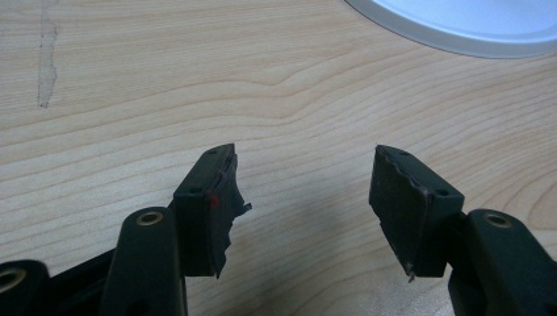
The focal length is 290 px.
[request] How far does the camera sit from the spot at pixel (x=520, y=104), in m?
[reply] Estimated at 0.173 m.
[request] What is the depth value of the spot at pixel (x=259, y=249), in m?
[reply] Roughly 0.118 m from the viewpoint.
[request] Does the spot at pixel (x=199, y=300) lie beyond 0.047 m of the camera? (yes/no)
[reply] Yes
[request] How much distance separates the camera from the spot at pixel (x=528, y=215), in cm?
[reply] Estimated at 13.4 cm.
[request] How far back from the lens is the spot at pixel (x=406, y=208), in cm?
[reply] Roughly 8.1 cm.
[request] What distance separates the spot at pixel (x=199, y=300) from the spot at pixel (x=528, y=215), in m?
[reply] My estimate is 0.154 m.
